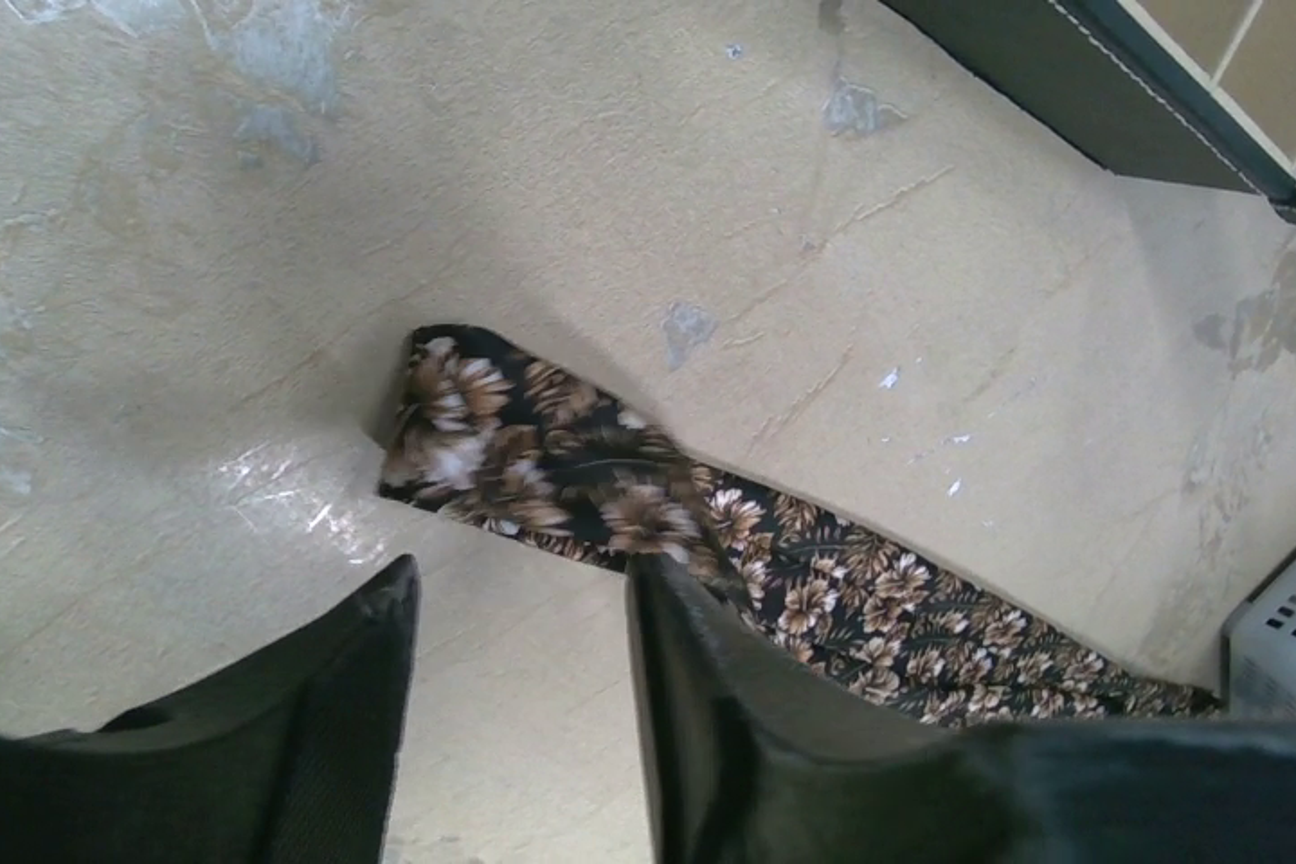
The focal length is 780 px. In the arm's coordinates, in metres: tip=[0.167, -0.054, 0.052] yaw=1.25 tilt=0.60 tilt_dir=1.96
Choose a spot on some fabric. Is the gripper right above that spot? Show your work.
Fabric: at (521, 454)
Where the gripper would land: (479, 497)
Gap right in the image ≈ 0.010 m
Gap up in the image ≈ 0.007 m
Image right, in the arm's axes = (cos(yaw), sin(yaw)) = (cos(1.25), sin(1.25)) = (0.315, 0.949)
Image up, in the arm's axes = (-sin(yaw), cos(yaw)) = (-0.949, 0.315)
Move = gap right * image right + gap up * image up = 0.010 * (0.315, 0.949) + 0.007 * (-0.949, 0.315) = (-0.003, 0.012) m
Target = tip + move = (0.167, -0.054) + (-0.003, 0.012) = (0.164, -0.042) m
Length of the move = sqrt((-0.003)^2 + 0.012^2) = 0.012 m
Lined up (within 0.02 m)? 0.012 < 0.02, so yes
